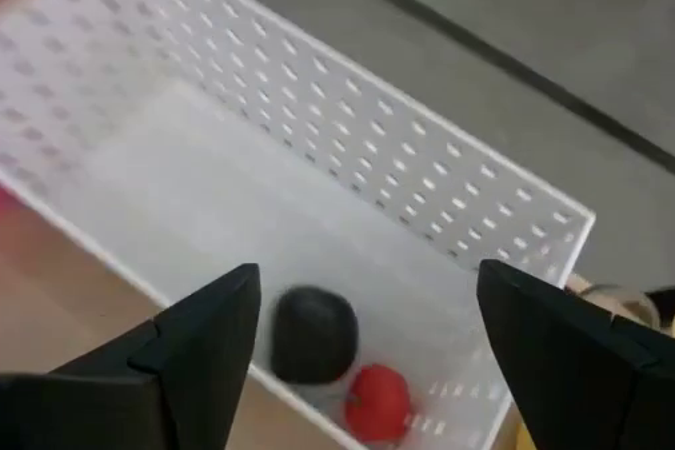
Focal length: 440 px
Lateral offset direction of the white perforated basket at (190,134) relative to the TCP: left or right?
left
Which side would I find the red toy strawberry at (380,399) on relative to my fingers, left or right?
right
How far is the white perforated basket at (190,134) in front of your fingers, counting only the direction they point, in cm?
22
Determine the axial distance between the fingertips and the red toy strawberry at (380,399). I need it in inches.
4
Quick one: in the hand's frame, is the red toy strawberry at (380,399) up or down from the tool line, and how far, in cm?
down by 13
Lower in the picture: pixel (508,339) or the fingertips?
pixel (508,339)
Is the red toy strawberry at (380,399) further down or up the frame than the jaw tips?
down
